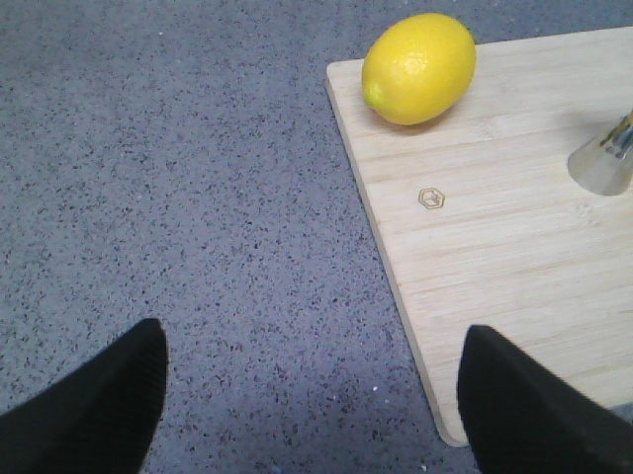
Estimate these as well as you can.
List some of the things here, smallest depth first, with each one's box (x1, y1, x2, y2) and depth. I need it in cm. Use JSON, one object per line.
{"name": "yellow lemon", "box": [362, 13, 476, 125], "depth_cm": 29.9}
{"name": "wooden cutting board", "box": [326, 27, 633, 445], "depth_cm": 30.8}
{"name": "metal hex nut", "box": [418, 188, 445, 209], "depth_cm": 31.3}

